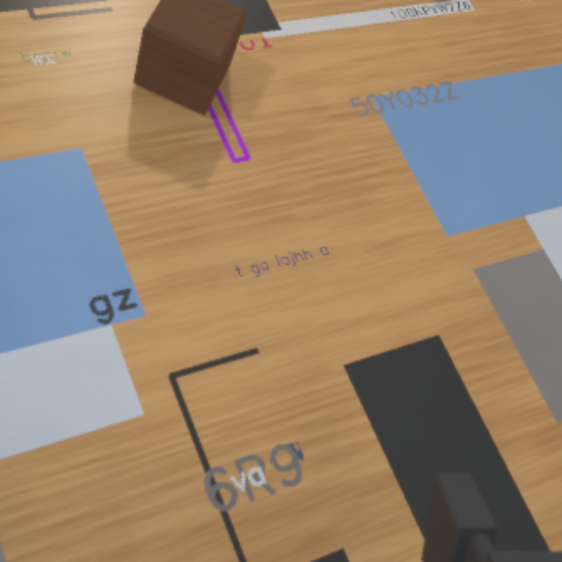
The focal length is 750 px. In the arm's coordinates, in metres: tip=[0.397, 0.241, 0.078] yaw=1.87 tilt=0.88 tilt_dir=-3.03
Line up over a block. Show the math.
Block: at (188, 46)
Going straight down, the gripper lands at: (124, 544)
Error right in the picture: about 0.006 m
Error up in the picture: about 0.139 m
Picture right, in the arm's axes = (cos(yaw), sin(yaw)) = (cos(1.87), sin(1.87)) = (-0.295, 0.956)
Picture up, in the arm's axes = (-sin(yaw), cos(yaw)) = (-0.956, -0.295)
Move = error right * picture right + error up * picture up = 0.006 * (-0.295, 0.956) + 0.139 * (-0.956, -0.295) = (-0.135, -0.035) m
Target = tip + move = (0.397, 0.241) + (-0.135, -0.035) = (0.262, 0.206) m
Distance to move = sqrt((-0.135)^2 + (-0.035)^2) = 0.139 m
Lined up before moving (within 0.02 m)? 0.139 >= 0.02, so no
